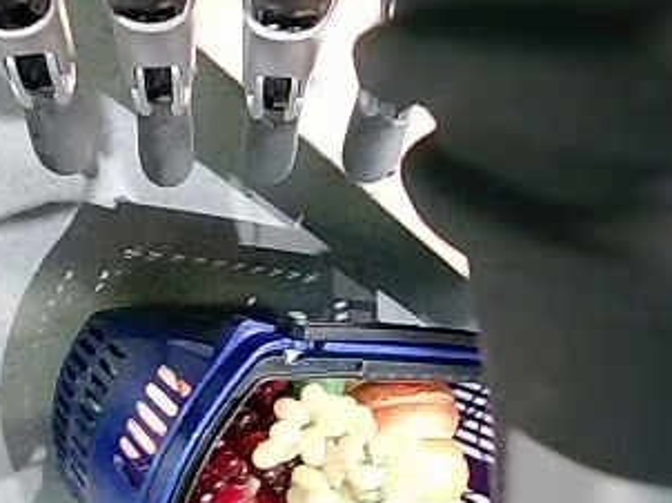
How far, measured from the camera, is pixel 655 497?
6.8cm

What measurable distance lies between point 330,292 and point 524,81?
832 millimetres

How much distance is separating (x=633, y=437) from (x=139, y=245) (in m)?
0.694

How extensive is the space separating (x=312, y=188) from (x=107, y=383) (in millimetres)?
301

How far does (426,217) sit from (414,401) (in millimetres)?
568

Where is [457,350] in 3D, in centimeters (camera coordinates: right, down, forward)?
(8.9, 7.6, 53.9)

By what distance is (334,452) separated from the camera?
0.574 metres

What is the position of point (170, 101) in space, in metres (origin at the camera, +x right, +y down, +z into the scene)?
(-0.040, -0.036, 0.170)

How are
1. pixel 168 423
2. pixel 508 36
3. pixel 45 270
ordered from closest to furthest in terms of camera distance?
pixel 508 36
pixel 168 423
pixel 45 270

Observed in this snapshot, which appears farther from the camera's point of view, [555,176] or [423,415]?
[423,415]

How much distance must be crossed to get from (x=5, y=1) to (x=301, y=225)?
73.2 centimetres

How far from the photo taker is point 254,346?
41.7cm

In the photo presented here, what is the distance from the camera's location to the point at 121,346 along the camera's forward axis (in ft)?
1.796

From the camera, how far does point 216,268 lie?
2.597 feet

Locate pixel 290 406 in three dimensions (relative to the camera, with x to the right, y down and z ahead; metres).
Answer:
(-0.037, 0.127, 0.560)

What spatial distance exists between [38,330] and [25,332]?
0.014 m

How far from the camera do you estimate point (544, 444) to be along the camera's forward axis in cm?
7.3

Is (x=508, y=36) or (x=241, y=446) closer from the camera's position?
(x=508, y=36)

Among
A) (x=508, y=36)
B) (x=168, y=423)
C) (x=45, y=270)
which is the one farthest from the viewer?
(x=45, y=270)

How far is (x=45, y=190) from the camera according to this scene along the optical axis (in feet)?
2.132

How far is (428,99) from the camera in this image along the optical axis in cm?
6.7

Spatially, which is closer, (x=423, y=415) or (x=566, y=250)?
(x=566, y=250)

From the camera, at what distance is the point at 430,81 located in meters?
0.065
